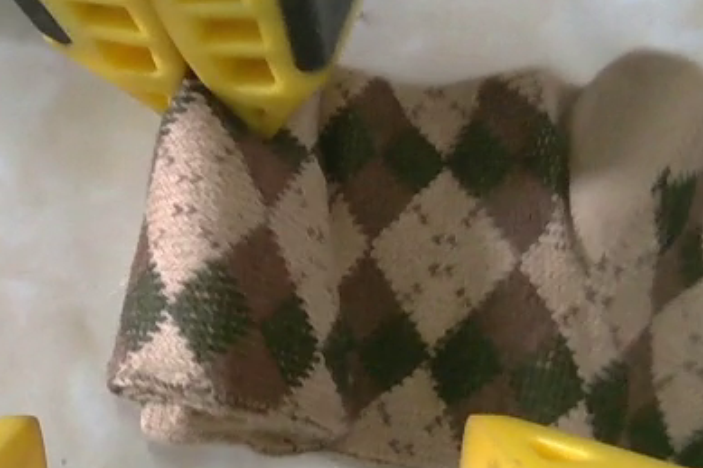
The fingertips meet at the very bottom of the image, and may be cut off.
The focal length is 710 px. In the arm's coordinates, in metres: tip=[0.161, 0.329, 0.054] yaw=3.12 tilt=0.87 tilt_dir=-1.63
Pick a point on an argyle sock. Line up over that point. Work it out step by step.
Argyle sock: at (429, 268)
Spot straight below the gripper: (239, 466)
Gap right in the picture: about 0.037 m
Gap up in the picture: about 0.036 m
Picture right, in the arm's axes = (cos(yaw), sin(yaw)) = (cos(3.12), sin(3.12)) = (-1.000, 0.022)
Picture up, in the arm's axes = (-sin(yaw), cos(yaw)) = (-0.022, -1.000)
Move = gap right * picture right + gap up * picture up = 0.037 * (-1.000, 0.022) + 0.036 * (-0.022, -1.000) = (-0.038, -0.035) m
New position = tip + move = (0.161, 0.329) + (-0.038, -0.035) = (0.123, 0.294) m
Distance to move = sqrt((-0.038)^2 + (-0.035)^2) = 0.052 m
Lined up already (within 0.02 m)? 0.052 >= 0.02, so no
